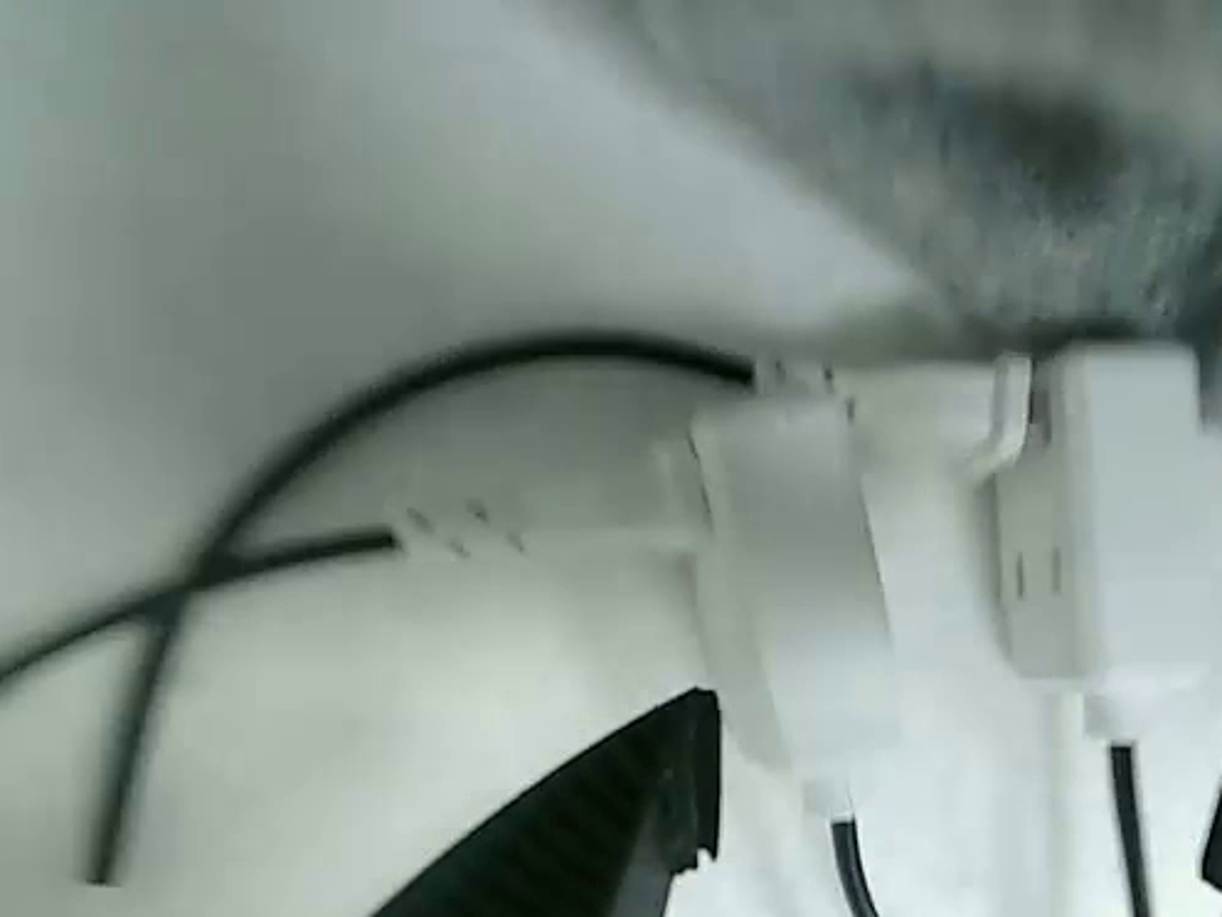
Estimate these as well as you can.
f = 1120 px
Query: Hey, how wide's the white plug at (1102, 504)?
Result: 1.3 in
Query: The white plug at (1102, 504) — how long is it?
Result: 2.5 in
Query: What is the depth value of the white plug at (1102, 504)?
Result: 6.9 in
